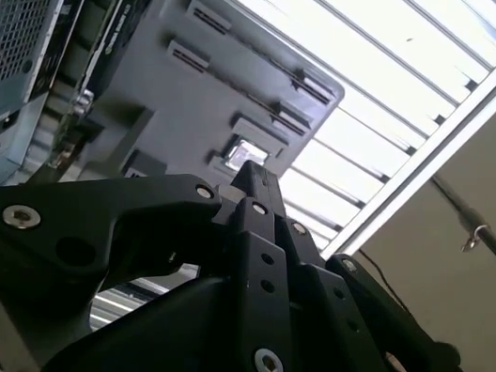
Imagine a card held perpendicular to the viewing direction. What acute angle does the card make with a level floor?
about 30 degrees
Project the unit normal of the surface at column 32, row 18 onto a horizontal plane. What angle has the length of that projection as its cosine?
about 0 degrees
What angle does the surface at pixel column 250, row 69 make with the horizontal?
about 2 degrees
